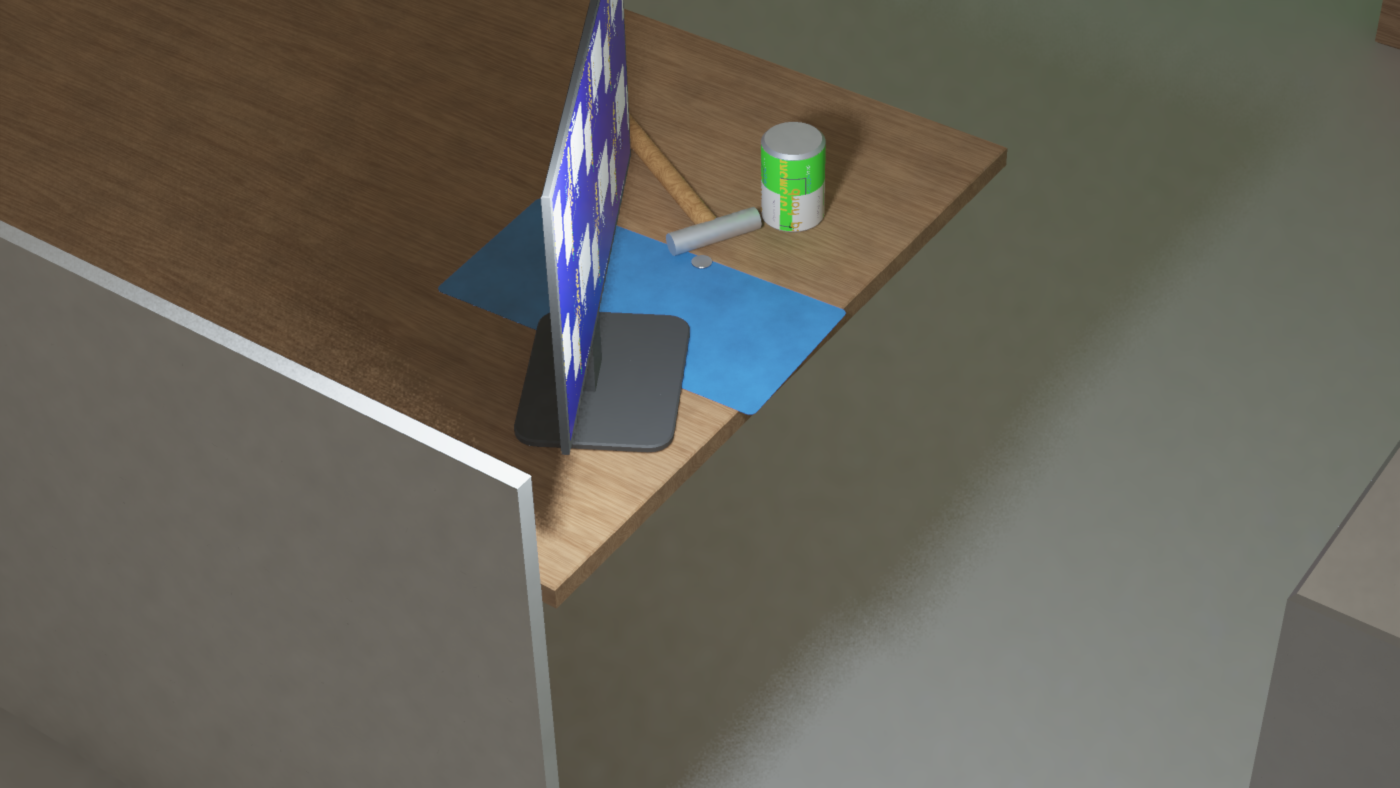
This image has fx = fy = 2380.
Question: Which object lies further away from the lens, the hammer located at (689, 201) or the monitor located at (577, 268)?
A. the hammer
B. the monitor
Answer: A

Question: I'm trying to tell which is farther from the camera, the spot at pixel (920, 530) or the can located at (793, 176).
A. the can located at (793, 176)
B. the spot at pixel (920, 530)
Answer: B

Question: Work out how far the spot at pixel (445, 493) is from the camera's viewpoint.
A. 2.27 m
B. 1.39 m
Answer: A

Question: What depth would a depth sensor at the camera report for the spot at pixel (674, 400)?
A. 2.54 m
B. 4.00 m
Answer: A

